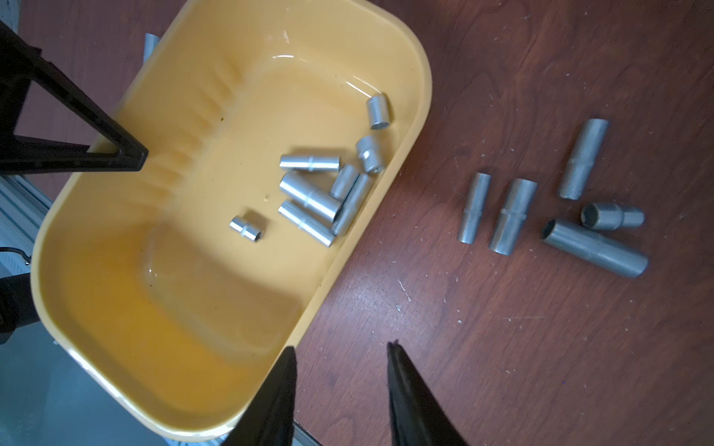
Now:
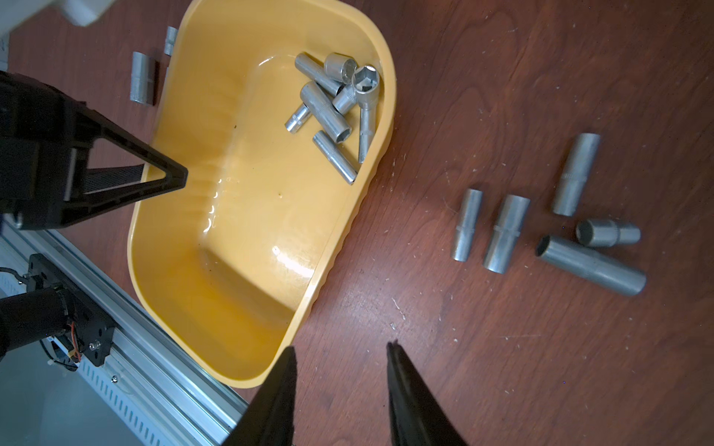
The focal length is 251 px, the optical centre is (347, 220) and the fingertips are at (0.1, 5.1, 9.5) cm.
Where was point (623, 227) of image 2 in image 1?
[628, 211]
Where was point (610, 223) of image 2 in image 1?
[615, 207]
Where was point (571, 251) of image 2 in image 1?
[576, 234]
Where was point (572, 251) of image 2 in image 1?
[576, 234]
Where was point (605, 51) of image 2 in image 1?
[616, 39]
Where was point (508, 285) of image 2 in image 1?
[512, 268]
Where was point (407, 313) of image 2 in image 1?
[412, 295]
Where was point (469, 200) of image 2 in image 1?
[477, 184]
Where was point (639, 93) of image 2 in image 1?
[648, 80]
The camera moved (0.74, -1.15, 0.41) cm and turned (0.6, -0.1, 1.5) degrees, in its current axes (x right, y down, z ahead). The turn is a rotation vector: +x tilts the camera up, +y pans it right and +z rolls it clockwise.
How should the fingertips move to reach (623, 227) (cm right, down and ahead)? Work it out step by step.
Match in image 1: (628, 211)
Lens distortion: small
With the camera's turn undone = (628, 211) rotated by (-0.6, 0.1, -1.5) degrees = (629, 206)
Parallax in y = 206 - 227 = -21 px
Pixels from centre = 206 - 220 = -14 px
Depth = (focal length × move down - pixels from centre × move ahead) / parallax = (251 × (-1.15) - (-14) × 0.41) / (-21) = (-288.65 - (-5.74)) / (-21) = -282.91 / (-21) = 13.5 cm
Right of the camera ≈ 15.0 cm
Down from the camera ≈ 0.4 cm
Offset = (right, down, depth) - fingertips = (15.0, 0.4, 13.5) - (0.1, 5.1, 9.5) = (14.9, -4.7, 4.0) cm
Between the fingers? no
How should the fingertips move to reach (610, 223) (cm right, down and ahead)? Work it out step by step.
Match in image 1: (615, 207)
Lens distortion: small
With the camera's turn undone = (615, 207) rotated by (-0.6, 0.1, -1.5) degrees = (615, 203)
Parallax in y = 203 - 223 = -20 px
Pixels from centre = 203 - 220 = -17 px
Depth = (focal length × move down - pixels from centre × move ahead) / parallax = (251 × (-1.15) - (-17) × 0.41) / (-20) = (-288.65 - (-6.97)) / (-20) = -281.68 / (-20) = 14.1 cm
Right of the camera = (x - centre x) × depth / focal length = (610 - 347) × 14.1 / 251 = 14.8 cm
Down from the camera = (y - centre y) × depth / focal length = (223 - 220) × 14.1 / 251 = 0.2 cm
Offset = (right, down, depth) - fingertips = (14.8, 0.2, 14.1) - (0.1, 5.1, 9.5) = (14.7, -4.9, 4.6) cm
Between the fingers? no
